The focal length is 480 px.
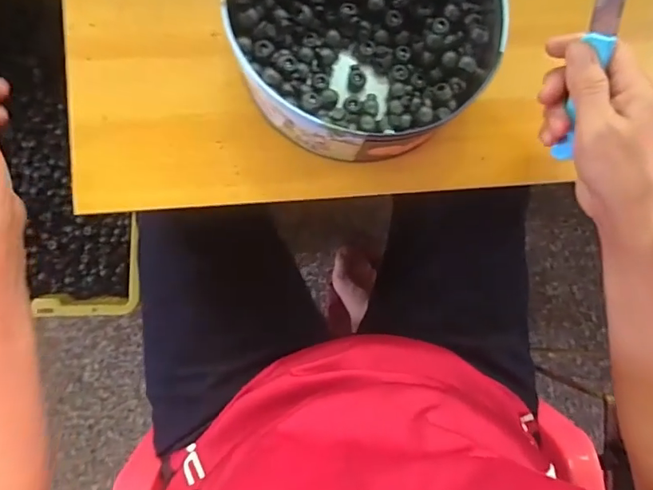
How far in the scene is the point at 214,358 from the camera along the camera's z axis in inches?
19.79

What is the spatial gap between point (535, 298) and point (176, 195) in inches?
31.37

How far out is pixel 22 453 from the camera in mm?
345

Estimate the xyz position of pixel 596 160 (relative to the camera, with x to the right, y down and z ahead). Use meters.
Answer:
(0.179, -0.056, 0.301)

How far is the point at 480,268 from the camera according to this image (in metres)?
0.51

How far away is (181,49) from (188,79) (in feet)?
0.08

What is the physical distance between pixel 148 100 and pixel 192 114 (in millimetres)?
36

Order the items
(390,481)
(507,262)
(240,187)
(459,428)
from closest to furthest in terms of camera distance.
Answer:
(390,481)
(459,428)
(240,187)
(507,262)

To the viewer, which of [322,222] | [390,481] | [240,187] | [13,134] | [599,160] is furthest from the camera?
[322,222]

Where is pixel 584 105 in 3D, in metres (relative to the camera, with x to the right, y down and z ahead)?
(0.172, -0.093, 0.302)

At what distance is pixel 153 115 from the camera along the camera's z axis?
38.2cm

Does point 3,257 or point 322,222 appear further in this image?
point 322,222

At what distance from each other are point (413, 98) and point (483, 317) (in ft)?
0.84

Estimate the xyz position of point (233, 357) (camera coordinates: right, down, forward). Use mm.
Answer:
(-95, 116, 509)

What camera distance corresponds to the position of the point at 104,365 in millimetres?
895

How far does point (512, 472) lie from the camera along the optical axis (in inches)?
9.91

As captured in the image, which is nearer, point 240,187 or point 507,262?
point 240,187

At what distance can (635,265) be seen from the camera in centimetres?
31.1

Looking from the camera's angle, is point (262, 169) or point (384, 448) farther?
point (262, 169)

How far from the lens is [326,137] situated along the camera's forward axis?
334 millimetres

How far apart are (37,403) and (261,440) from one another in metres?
0.17

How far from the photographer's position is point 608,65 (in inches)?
12.14

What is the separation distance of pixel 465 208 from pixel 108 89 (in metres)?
0.36
